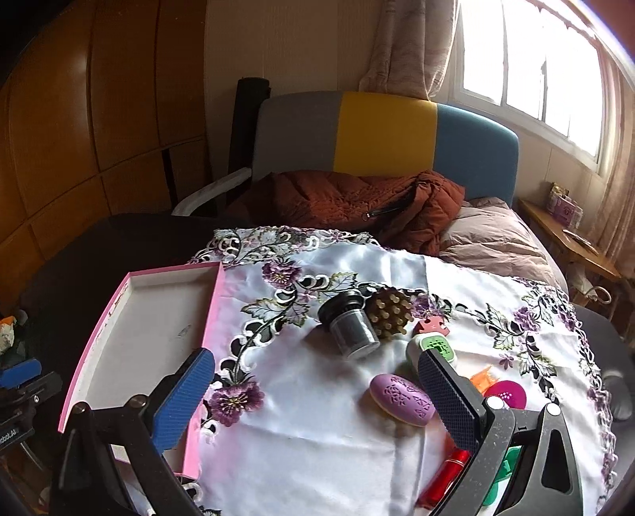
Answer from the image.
the depth at pixel (171, 191)? Use a full sentence.
=> The distance from the camera to pixel (171, 191) is 110.5 centimeters.
Guess how far the embroidered cloth near (318, 457) is from the lens. Use a full sentence.
=> The embroidered cloth near (318, 457) appears at a camera distance of 17.5 centimeters.
I need to know which of pixel (490, 362) and the purple oval case near (403, 399) is farther from the camera. Use a full sentence.
=> Depth comparison of pixel (490, 362) and the purple oval case near (403, 399): the farther is pixel (490, 362).
How much distance lies between the embroidered cloth near (318, 457) and the purple oval case near (403, 399), point to point? Use a full sentence.
=> The purple oval case near (403, 399) lies at a distance from the embroidered cloth near (318, 457) of about 9.6 centimeters.
